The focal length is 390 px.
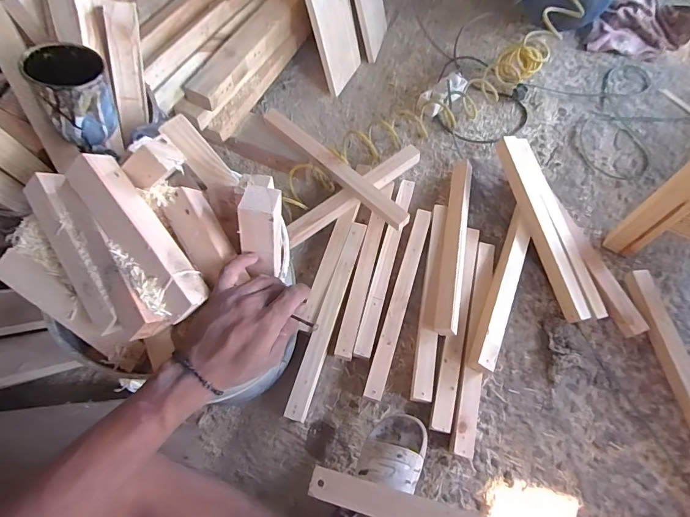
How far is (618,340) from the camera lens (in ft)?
2.62

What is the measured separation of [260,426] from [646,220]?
33.79 inches

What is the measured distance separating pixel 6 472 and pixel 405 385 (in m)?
0.64

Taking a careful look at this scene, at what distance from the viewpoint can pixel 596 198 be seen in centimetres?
96.0

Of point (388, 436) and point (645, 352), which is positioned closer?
point (388, 436)

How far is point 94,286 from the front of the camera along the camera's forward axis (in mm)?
398

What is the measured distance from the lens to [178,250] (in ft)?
1.36

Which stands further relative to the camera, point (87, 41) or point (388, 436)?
point (388, 436)

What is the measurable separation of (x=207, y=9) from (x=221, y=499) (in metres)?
1.06

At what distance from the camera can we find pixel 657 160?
1.00m

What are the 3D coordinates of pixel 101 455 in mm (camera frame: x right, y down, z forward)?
(-202, 164, 327)

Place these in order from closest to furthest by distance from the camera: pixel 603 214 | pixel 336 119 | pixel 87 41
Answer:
pixel 87 41 < pixel 603 214 < pixel 336 119

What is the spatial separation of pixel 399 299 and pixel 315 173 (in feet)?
1.26

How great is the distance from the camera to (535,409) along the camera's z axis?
2.468 ft

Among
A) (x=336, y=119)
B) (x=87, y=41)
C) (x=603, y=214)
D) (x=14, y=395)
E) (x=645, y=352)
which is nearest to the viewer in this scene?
(x=87, y=41)

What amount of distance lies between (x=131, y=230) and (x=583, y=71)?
4.287ft

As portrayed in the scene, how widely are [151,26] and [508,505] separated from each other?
121.9cm

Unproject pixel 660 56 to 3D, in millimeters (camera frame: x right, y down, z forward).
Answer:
(949, -607, 1182)

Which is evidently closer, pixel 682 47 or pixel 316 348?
pixel 316 348

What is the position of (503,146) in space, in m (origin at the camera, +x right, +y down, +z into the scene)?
(0.367, -0.260, 0.913)

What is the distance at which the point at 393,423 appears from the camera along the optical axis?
68.9 cm

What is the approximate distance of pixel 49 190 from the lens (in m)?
0.41

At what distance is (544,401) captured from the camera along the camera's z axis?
755mm
